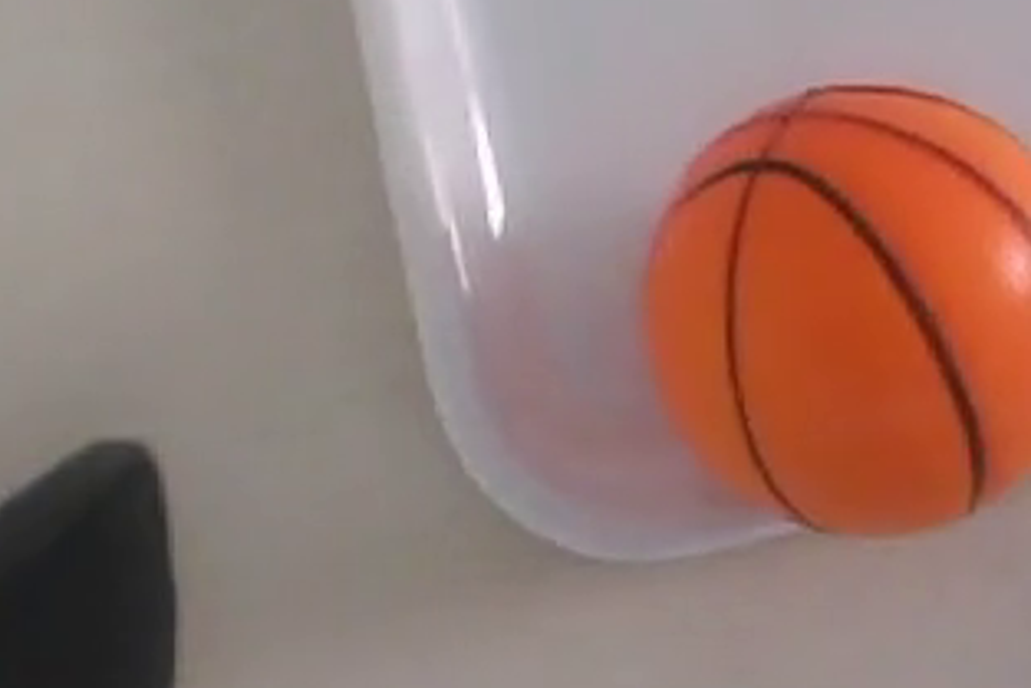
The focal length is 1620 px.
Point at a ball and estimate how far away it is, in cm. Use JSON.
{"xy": [871, 278], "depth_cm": 18.9}
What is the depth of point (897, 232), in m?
0.19
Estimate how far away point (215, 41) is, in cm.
25.0
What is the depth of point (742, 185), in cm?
19.8
